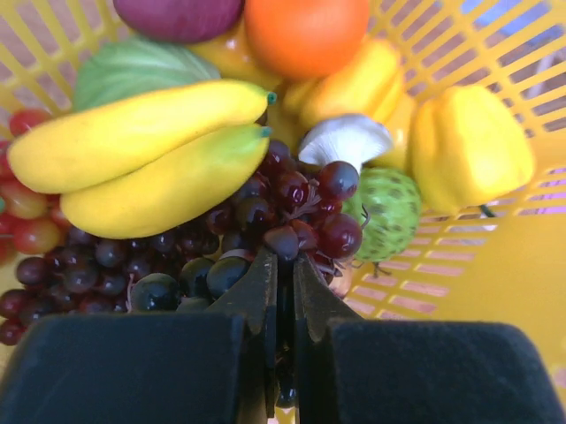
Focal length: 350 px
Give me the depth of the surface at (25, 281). 0.212 m
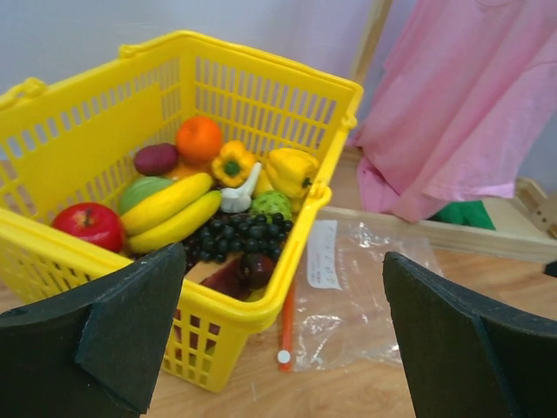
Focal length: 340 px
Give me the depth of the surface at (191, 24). 0.576 m
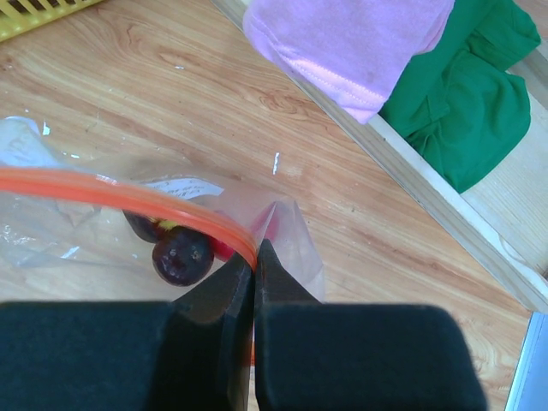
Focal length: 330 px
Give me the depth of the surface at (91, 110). 0.365 m
